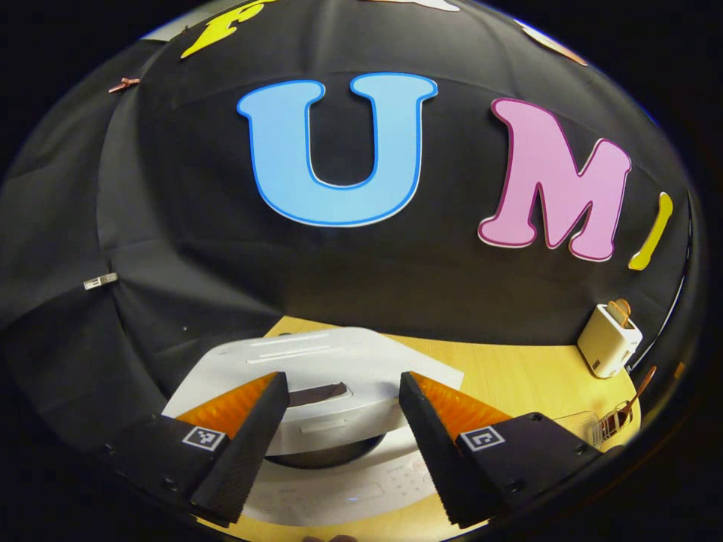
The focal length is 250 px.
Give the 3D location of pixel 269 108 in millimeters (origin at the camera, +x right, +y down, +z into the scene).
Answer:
(-146, -309, 292)

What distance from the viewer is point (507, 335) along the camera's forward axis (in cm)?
52.3

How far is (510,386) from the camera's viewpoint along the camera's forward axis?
1.389 feet

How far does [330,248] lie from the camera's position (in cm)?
44.0

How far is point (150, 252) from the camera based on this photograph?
1.516 feet

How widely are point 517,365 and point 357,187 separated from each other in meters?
0.607

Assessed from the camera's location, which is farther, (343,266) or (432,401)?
(343,266)

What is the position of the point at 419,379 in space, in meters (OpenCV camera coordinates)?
(0.038, 0.076, 0.135)

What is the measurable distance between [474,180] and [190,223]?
1.917ft

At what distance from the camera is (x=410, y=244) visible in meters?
0.412

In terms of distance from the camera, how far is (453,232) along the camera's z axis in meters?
0.384

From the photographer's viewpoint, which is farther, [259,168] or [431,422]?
[259,168]

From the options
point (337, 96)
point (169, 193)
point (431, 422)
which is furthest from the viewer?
point (169, 193)

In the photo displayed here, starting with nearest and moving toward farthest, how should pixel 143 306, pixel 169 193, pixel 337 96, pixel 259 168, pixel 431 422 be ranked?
pixel 431 422 < pixel 337 96 < pixel 259 168 < pixel 169 193 < pixel 143 306

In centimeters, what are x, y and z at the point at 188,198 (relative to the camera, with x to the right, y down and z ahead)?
(-37.7, -18.8, 41.1)

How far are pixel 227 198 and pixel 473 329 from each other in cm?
63.8

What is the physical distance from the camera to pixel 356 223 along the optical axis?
1.289 feet

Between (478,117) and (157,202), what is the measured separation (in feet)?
2.333

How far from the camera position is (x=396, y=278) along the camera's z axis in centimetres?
46.6

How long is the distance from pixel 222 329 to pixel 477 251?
72.5cm

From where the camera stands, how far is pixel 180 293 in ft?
1.781

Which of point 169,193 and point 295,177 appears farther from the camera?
point 169,193

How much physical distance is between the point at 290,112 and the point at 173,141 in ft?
0.984
